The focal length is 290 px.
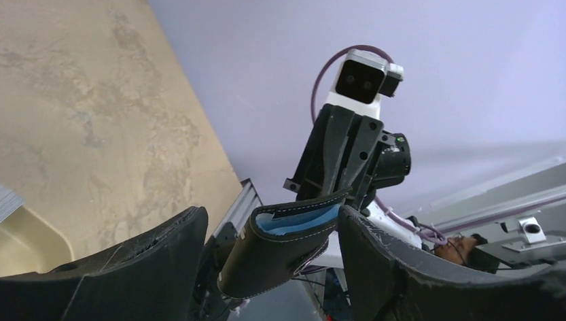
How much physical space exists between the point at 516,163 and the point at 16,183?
35.12 inches

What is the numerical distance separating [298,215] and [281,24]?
594mm

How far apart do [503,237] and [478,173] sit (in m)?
0.17

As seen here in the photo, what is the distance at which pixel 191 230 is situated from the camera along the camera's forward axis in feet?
0.41

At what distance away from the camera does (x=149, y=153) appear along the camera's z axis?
499 mm

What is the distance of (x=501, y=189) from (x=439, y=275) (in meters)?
0.79

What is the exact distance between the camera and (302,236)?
0.531 ft

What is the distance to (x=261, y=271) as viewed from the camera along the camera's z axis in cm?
17.2

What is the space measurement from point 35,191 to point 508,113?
83.6 centimetres

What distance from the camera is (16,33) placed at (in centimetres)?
35.8

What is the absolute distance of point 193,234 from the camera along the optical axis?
0.422ft

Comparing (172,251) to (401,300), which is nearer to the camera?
(401,300)

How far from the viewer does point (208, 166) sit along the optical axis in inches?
26.14

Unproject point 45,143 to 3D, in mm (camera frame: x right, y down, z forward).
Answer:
(-279, -20, 342)

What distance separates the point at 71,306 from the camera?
0.06m

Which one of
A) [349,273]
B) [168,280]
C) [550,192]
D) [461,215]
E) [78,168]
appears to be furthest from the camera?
[461,215]

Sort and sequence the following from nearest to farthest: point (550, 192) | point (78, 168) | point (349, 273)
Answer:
point (349, 273) → point (78, 168) → point (550, 192)

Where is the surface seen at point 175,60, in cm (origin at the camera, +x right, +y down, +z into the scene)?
(-25.5, -23.6, 69.4)

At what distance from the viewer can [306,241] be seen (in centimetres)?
16.6

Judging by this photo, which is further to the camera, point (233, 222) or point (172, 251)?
point (233, 222)

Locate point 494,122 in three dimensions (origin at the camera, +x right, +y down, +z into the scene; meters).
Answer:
(0.473, -0.084, 0.641)

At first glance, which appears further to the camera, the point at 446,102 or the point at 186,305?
the point at 446,102

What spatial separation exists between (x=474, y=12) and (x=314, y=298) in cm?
92.4
